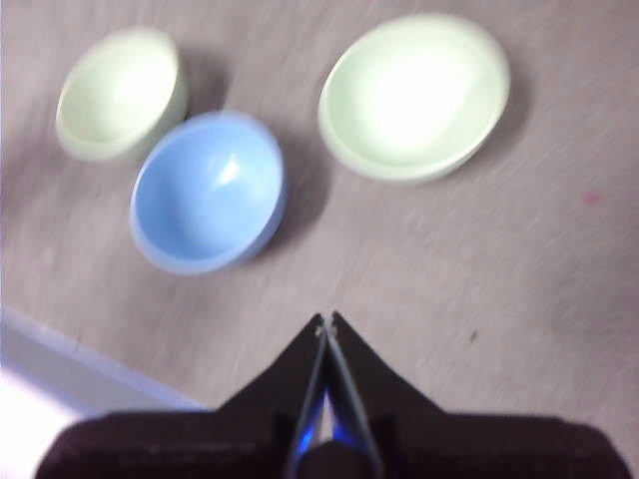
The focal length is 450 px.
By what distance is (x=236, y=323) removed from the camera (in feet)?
1.256

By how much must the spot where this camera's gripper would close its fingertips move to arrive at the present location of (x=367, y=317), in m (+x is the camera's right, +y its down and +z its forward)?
(0.032, 0.037, 0.217)

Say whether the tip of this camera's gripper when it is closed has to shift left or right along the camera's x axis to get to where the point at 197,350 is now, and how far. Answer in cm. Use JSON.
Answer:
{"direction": "left", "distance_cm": 11.1}

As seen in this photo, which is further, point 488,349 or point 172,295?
point 172,295

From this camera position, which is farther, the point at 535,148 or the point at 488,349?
the point at 535,148

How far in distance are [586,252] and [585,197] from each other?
0.140 ft

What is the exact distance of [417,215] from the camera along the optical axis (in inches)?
14.37

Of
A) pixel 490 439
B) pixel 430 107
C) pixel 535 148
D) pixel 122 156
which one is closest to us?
pixel 490 439

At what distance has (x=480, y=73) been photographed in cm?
34.3

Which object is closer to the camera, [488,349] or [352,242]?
[488,349]

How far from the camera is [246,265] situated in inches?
15.67

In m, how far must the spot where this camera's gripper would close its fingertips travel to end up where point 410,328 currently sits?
0.219

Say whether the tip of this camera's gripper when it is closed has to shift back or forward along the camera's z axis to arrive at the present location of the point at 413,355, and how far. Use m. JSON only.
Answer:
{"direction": "forward", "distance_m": 0.199}

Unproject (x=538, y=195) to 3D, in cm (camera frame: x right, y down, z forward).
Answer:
(15.9, -3.2, 34.1)

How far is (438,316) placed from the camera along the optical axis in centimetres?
33.6

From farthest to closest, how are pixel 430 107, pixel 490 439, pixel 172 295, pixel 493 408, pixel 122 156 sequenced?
pixel 122 156 > pixel 172 295 > pixel 430 107 > pixel 493 408 > pixel 490 439

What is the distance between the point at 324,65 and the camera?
0.439 m

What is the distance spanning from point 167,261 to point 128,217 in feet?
0.384

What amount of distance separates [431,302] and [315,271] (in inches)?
3.87

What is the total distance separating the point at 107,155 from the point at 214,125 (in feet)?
0.418

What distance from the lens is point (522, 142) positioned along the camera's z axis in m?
0.358

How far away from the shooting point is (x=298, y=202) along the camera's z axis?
404mm

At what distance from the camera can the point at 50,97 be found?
0.540m

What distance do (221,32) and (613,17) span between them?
14.66 inches

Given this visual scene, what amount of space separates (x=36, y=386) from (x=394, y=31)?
0.450 metres

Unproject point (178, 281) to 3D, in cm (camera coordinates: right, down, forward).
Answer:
(-13.7, 4.0, 41.3)

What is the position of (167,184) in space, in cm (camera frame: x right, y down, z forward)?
(-14.6, -4.9, 41.2)
